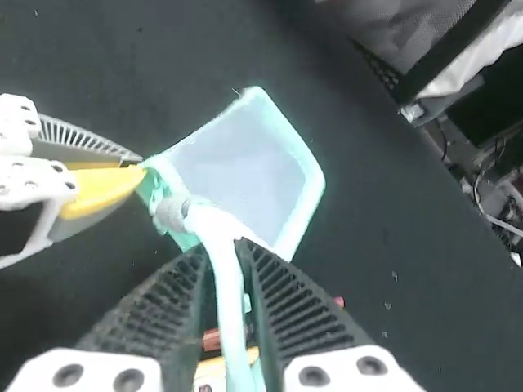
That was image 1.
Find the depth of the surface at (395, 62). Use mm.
699 mm.
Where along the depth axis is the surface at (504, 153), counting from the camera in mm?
2075 mm.
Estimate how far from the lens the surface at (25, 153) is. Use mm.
167 mm.
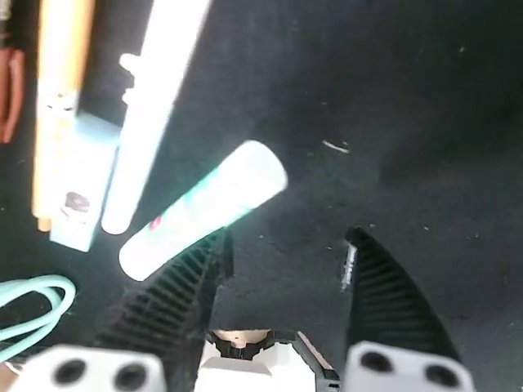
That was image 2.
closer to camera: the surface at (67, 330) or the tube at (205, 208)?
The tube at (205, 208).
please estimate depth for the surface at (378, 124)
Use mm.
123 mm.
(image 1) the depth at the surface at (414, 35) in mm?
633 mm.
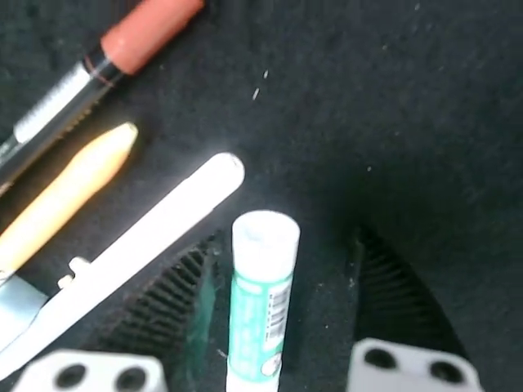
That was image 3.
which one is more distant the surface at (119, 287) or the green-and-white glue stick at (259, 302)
The surface at (119, 287).
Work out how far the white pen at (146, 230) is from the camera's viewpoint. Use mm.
122 mm.
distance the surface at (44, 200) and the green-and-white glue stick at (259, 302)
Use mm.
73 mm.
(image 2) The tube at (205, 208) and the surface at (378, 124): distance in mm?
66 mm.
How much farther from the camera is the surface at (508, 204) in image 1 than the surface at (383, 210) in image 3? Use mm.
1882 mm.
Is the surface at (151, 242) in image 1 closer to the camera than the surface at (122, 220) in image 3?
No.
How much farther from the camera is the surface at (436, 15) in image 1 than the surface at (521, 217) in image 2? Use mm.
439 mm.
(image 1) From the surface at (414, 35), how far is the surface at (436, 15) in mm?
52 mm.
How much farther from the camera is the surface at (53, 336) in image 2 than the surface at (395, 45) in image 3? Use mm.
149 mm.
